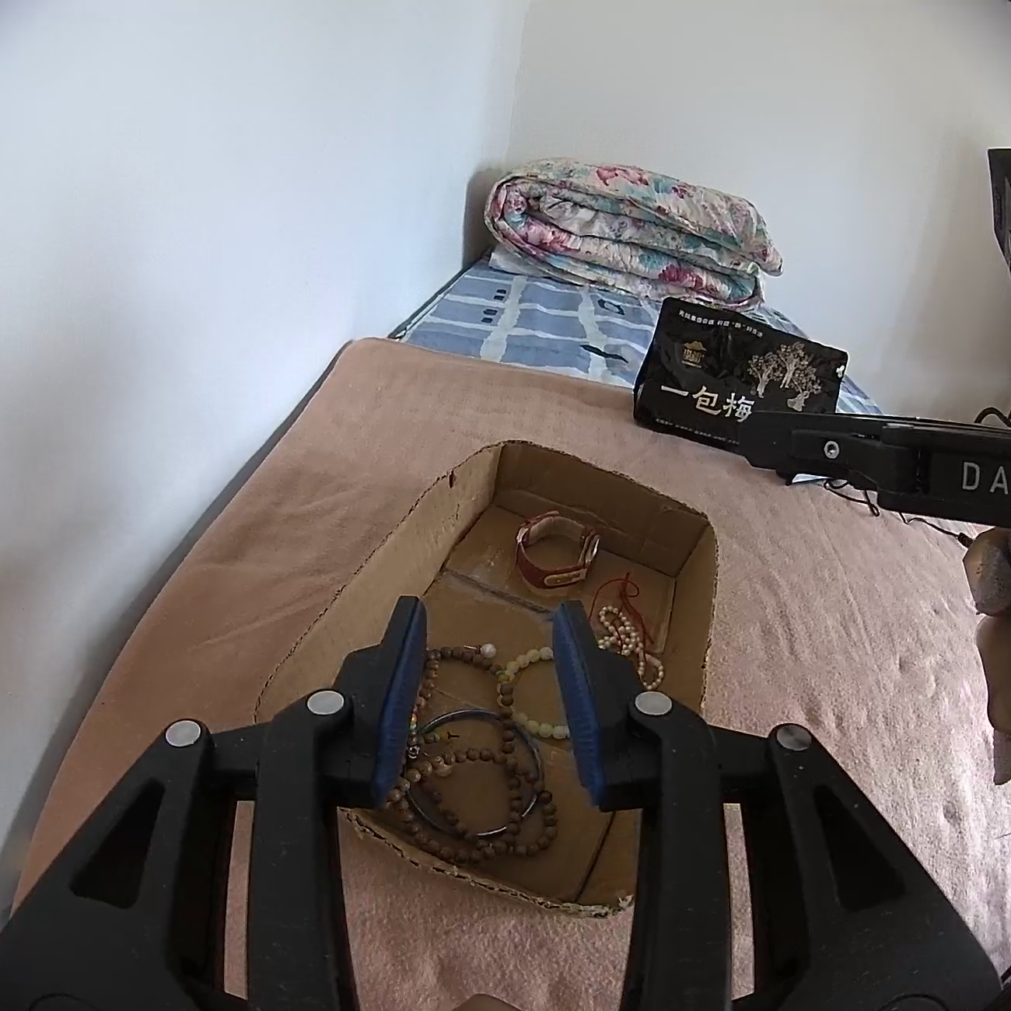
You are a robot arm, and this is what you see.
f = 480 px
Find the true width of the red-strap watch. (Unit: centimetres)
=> 5.5
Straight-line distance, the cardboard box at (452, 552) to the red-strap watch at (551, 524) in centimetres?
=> 7.4
